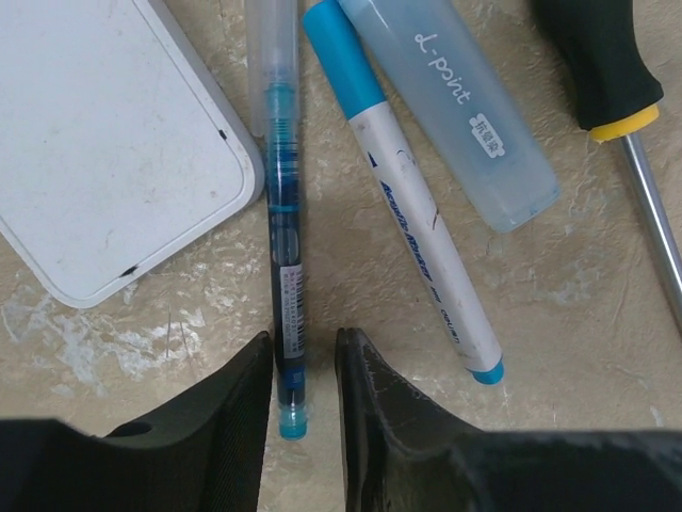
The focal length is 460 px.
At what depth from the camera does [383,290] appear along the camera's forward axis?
14.7 cm

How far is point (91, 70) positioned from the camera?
11.3 cm

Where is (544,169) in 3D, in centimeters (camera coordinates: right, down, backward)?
(5.6, -2.4, -12.7)

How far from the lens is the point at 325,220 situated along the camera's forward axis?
143mm

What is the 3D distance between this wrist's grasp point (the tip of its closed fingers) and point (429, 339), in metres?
0.039

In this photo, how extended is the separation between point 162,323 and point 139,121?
6.7cm

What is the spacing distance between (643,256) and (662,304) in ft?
0.059

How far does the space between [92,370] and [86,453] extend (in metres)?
0.137

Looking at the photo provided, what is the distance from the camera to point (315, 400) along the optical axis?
156mm

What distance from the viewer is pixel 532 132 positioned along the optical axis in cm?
13.6

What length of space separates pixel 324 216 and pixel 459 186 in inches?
1.66

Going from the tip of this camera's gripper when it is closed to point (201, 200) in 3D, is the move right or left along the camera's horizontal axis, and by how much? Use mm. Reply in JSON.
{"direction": "left", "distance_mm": 27}

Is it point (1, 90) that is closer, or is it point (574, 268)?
point (1, 90)

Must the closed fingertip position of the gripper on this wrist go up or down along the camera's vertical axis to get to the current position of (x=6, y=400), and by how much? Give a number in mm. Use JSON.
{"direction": "down", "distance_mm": 25}

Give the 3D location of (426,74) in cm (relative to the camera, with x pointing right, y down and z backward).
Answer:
(2.2, -4.7, -11.8)

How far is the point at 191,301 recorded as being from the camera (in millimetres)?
149

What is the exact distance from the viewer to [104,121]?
115 mm

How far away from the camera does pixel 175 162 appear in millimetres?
117

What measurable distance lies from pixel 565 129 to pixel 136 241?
12.6 centimetres

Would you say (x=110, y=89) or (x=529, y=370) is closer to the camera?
(x=110, y=89)

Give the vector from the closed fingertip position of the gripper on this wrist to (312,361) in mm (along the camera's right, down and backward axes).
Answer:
(0, 9, -5)

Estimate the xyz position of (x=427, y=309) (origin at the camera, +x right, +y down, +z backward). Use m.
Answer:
(0.028, 0.017, -0.148)

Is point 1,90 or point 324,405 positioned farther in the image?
point 324,405

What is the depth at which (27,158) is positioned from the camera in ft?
0.385
